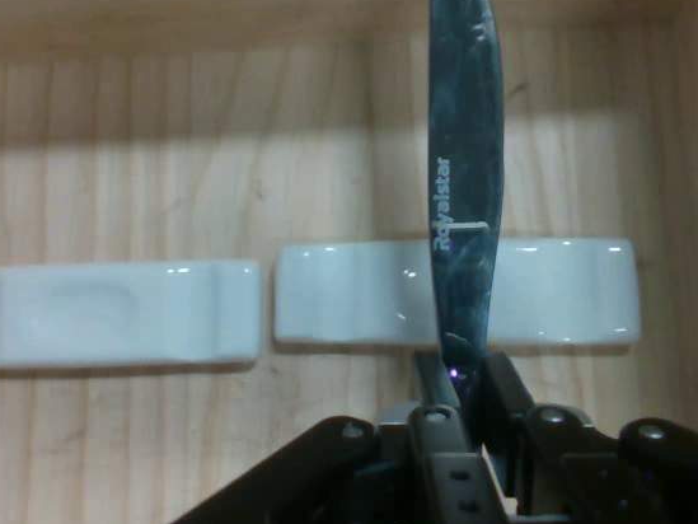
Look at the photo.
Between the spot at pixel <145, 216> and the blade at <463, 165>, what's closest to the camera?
the blade at <463, 165>

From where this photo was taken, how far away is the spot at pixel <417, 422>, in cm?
about 13.7 centimeters

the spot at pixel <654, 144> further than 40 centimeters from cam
no

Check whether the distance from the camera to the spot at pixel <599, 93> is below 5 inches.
no

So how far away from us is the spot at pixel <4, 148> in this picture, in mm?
about 277 millimeters

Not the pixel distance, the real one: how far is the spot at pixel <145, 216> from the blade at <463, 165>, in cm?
about 13.2 centimeters

